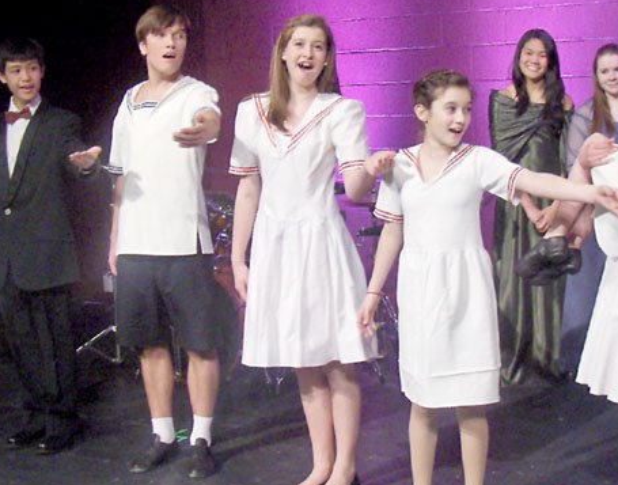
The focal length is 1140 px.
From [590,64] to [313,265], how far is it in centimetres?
262

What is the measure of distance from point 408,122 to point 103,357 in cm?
192

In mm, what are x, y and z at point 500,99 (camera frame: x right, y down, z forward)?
(757, -564, 4498)

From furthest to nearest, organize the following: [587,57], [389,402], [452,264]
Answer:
[587,57] → [389,402] → [452,264]

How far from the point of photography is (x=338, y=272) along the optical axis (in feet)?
10.7

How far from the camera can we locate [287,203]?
3253 mm

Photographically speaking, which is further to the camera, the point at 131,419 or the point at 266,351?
the point at 131,419

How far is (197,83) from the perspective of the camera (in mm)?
3578

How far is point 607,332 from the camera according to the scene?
284 centimetres

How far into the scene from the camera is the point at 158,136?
140 inches

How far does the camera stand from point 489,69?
5596 millimetres

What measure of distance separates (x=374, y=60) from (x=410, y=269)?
312cm

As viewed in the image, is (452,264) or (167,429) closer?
(452,264)

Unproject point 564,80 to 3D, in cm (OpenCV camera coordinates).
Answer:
(121, -77, 539)

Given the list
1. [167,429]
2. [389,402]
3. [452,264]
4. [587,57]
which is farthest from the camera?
[587,57]

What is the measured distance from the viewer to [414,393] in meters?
2.92

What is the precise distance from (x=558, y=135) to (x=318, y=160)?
1556 mm

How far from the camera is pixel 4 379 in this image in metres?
5.20

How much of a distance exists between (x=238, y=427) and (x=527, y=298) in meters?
1.29

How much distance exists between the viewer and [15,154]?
393 cm

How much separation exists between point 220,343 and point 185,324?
0.57ft

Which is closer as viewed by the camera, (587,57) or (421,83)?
(421,83)

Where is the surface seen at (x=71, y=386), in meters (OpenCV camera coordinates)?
(-0.84, 0.51, 4.05)
